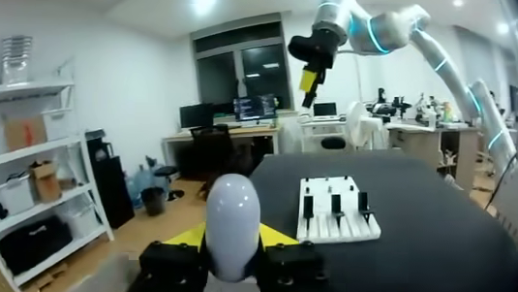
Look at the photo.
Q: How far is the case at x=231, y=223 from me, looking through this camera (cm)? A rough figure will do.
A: That's 8 centimeters.
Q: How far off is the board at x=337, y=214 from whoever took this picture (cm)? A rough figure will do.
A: Somewhere near 33 centimeters.
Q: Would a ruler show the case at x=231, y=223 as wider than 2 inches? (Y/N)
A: N
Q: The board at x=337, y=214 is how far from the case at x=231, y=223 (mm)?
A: Close to 335 millimeters.
